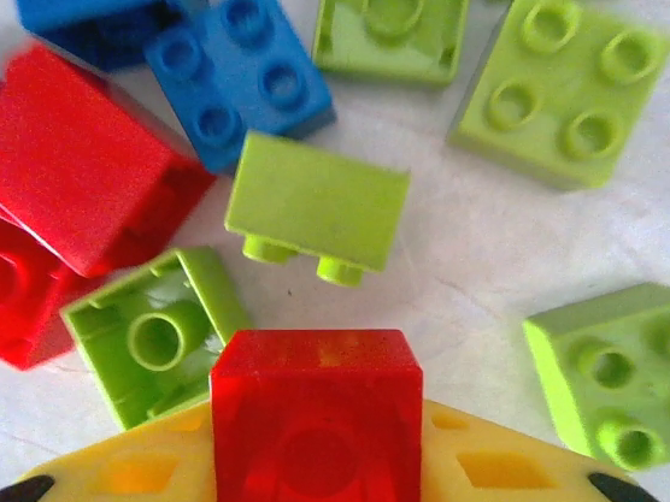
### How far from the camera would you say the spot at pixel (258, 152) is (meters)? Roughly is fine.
0.09

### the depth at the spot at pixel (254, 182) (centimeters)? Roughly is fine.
9

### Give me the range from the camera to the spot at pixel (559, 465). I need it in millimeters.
66

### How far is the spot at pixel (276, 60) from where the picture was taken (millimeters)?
96

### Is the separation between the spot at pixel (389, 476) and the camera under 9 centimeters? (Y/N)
Y.

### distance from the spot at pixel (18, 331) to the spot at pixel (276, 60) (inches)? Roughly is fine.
3

